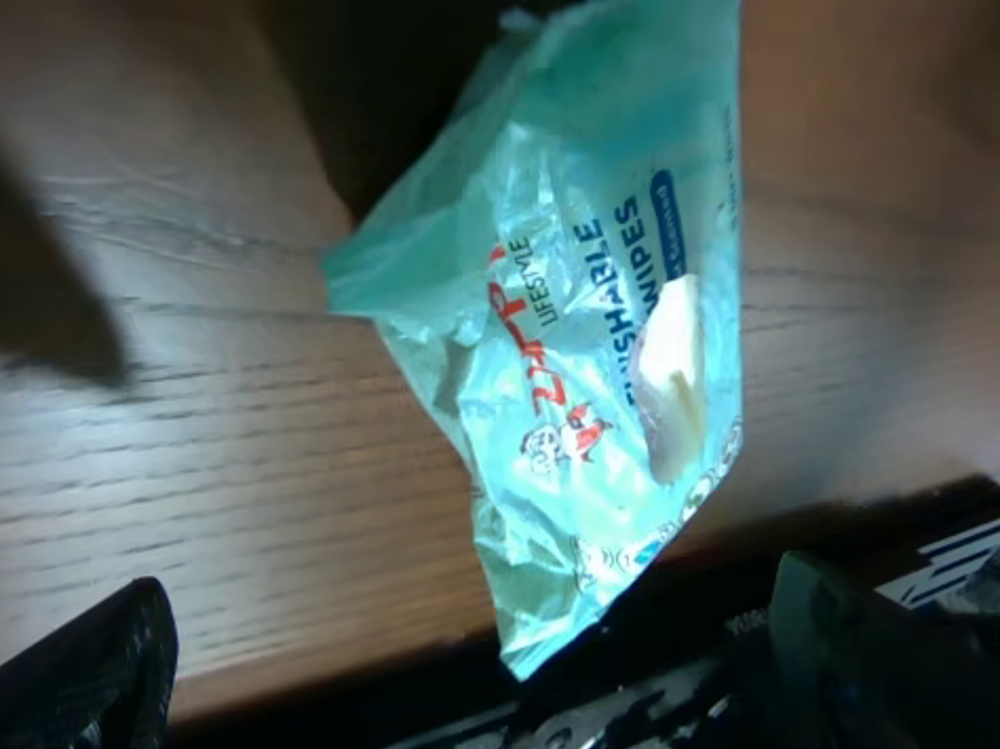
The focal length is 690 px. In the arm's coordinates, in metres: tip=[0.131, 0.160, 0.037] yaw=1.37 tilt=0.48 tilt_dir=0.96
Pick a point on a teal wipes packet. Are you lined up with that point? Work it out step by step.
Teal wipes packet: at (534, 266)
Going straight down, the gripper lands at: (341, 417)
Error right in the picture ≈ 0.020 m
Error up in the picture ≈ 0.043 m
Picture right, in the arm's axes = (cos(yaw), sin(yaw)) = (cos(1.37), sin(1.37)) = (0.199, 0.980)
Picture up, in the arm's axes = (-sin(yaw), cos(yaw)) = (-0.980, 0.199)
Move = error right × picture right + error up × picture up = 0.020 × (0.199, 0.980) + 0.043 × (-0.980, 0.199) = (-0.038, 0.028) m
New position = tip + move = (0.131, 0.160) + (-0.038, 0.028) = (0.093, 0.188) m
Length of the move = √((-0.038)² + 0.028²) = 0.047 m
Lined up (within 0.02 m)? 0.047 ≥ 0.02, so no
